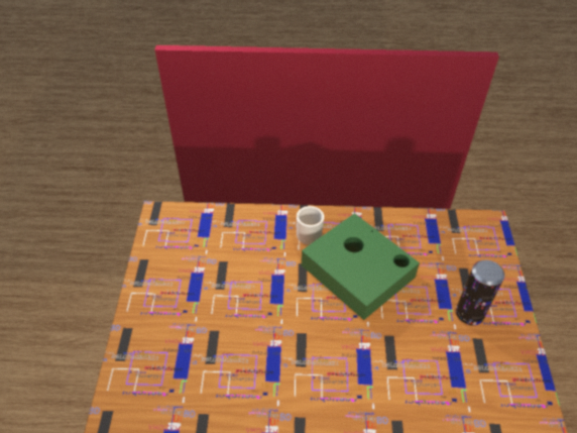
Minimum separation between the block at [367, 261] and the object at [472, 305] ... 0.094 metres
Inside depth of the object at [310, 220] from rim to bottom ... 0.052 metres
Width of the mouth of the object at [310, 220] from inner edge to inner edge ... 0.048 metres
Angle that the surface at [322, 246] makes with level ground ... 0°
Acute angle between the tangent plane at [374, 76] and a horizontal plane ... 90°
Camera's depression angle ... 48°
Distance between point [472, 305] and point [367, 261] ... 0.202 metres
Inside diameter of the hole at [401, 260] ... 0.031 metres
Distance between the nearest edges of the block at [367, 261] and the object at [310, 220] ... 0.019 metres
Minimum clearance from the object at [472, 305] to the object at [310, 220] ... 0.294 metres
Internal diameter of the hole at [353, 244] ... 0.039 metres
